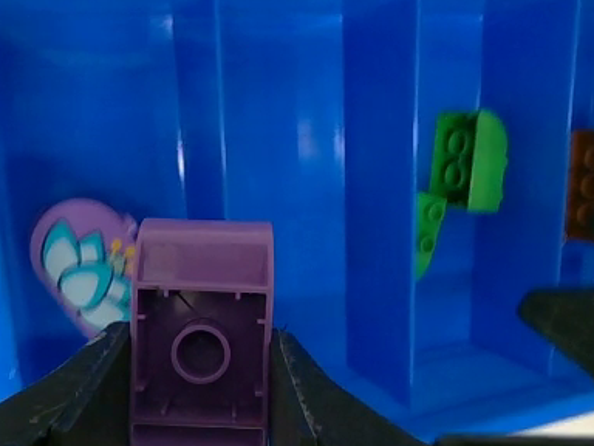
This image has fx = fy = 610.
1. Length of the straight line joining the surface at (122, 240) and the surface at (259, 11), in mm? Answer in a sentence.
The distance from the surface at (122, 240) to the surface at (259, 11) is 114 millimeters.
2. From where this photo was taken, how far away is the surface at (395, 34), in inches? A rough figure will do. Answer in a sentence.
The distance between the lens and the surface at (395, 34) is 10 inches.
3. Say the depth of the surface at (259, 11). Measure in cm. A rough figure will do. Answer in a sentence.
The camera sees the surface at (259, 11) at a depth of 27 centimeters.
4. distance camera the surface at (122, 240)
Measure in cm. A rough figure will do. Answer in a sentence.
Measured from the camera, the surface at (122, 240) is 23 centimeters away.
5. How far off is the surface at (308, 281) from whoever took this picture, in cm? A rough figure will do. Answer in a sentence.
The camera sees the surface at (308, 281) at a depth of 31 centimeters.
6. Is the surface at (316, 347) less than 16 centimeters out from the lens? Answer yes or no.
No
